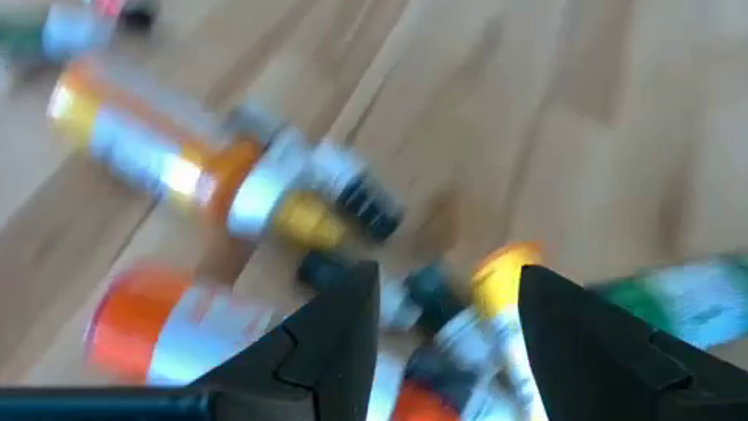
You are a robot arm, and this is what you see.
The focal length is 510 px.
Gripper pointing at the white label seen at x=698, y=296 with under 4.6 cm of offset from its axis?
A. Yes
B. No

B

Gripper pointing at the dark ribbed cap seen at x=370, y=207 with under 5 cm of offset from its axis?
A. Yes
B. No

A

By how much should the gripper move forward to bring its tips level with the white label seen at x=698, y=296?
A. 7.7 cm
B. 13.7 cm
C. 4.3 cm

A

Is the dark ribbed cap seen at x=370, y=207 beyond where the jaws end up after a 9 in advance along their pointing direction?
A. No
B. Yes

A

